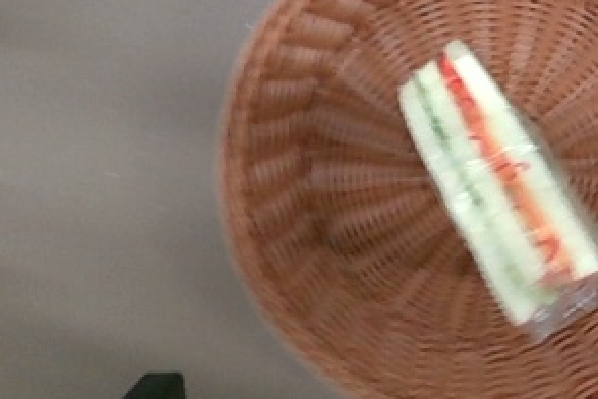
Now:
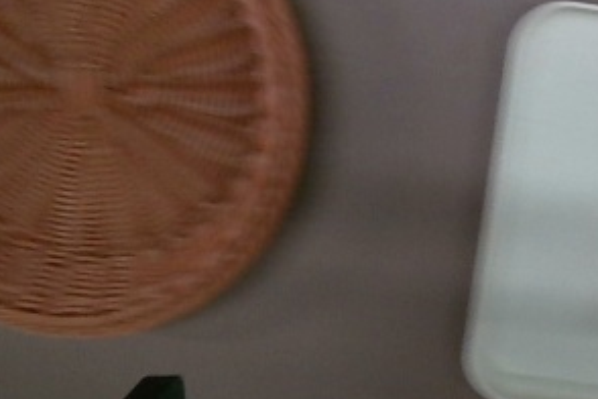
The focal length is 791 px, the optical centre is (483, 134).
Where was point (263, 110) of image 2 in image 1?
out of view
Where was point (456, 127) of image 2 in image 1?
out of view
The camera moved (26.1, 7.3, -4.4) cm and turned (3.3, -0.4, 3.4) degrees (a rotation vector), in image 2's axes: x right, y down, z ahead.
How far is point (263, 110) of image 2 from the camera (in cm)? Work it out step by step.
Match in image 1: out of view, so can't triangulate
Estimated depth ≈ 46.7 cm
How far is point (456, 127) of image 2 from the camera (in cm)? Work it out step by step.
Match in image 1: out of view, so can't triangulate
Estimated depth ≈ 50.7 cm
